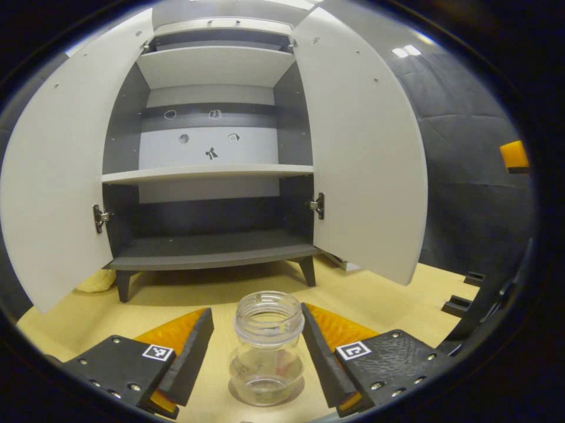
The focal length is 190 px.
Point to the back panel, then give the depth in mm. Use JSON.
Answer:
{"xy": [207, 144], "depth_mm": 581}

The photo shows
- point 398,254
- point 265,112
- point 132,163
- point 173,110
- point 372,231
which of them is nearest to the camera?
point 398,254

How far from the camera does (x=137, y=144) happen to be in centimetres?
43.9

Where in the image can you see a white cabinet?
[215, 176]

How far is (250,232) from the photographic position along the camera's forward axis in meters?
0.534

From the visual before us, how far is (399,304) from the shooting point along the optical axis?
32.9 cm

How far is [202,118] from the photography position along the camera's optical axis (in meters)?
0.556

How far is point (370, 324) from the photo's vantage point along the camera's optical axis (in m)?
0.284

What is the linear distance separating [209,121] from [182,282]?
612 millimetres

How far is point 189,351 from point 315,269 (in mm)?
503

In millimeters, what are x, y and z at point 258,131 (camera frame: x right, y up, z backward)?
(-82, 340, -644)

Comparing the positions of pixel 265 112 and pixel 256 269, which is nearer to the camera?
pixel 256 269

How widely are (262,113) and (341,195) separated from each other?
0.536 meters

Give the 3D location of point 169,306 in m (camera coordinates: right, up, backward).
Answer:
(-0.243, -0.244, -0.312)

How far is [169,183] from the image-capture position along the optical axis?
0.491 meters

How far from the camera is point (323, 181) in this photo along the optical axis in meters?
0.366

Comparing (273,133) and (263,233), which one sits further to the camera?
(273,133)

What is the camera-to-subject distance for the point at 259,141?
65.2cm

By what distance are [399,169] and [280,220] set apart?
1.479 ft
